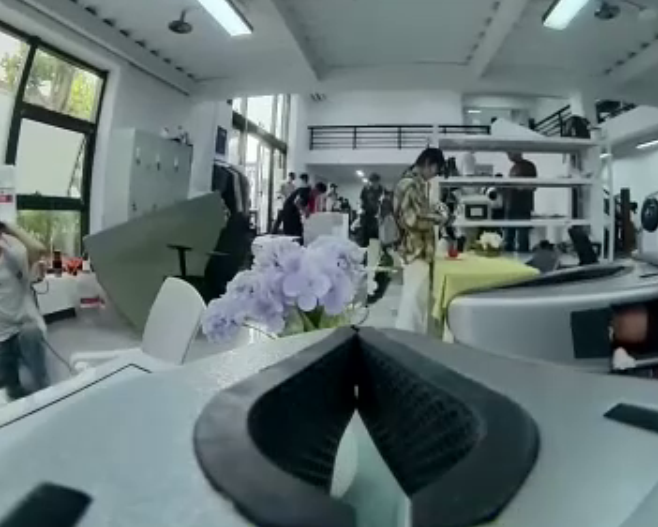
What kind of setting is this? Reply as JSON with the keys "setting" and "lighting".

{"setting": "large indoor room with a high ceiling", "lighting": "daylight from windows and ceiling lights"}

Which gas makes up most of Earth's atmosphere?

Nitrogen

Estimate how far from the lens the flowers near (287, 280) is.

26 cm

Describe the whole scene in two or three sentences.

A dark gripper is in the foreground, with a bunch of pale purple flowers just beyond it. Behind that is a bright, busy room with white chairs, shelves and a table draped in yellow-green cloth. Several people are standing around, and there is a railed upper level at the back.

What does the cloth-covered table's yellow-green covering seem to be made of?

It seems to be made of fabric.

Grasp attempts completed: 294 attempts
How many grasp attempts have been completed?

294 grasp attempts have been completed.

